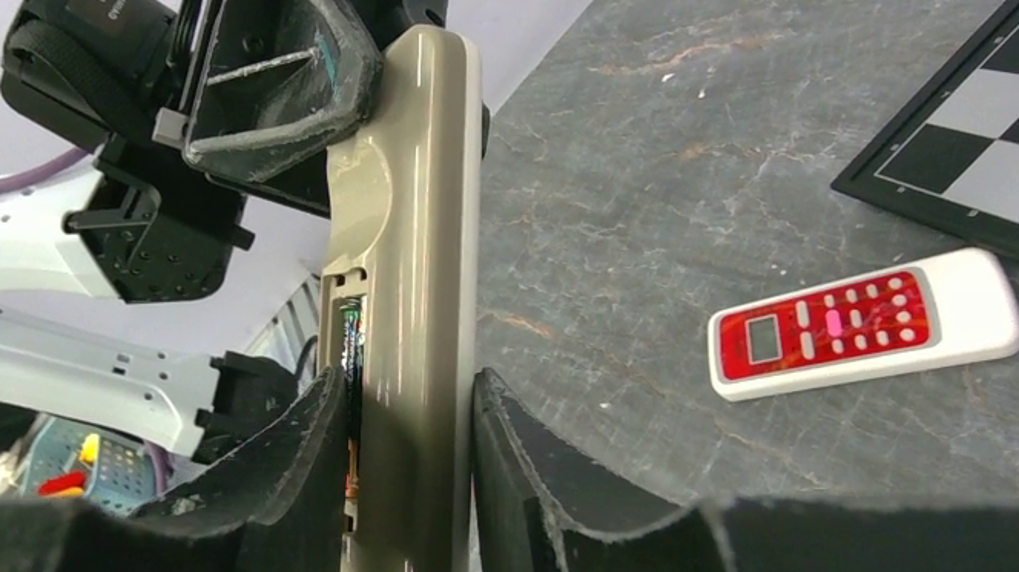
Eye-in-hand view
| the remote near x=921, y=316 grasp width | 53 millimeters |
| the remote near x=921, y=316 z-depth | 305 millimeters |
| the remote near x=921, y=316 to the chessboard near x=966, y=164 dist | 83 millimeters |
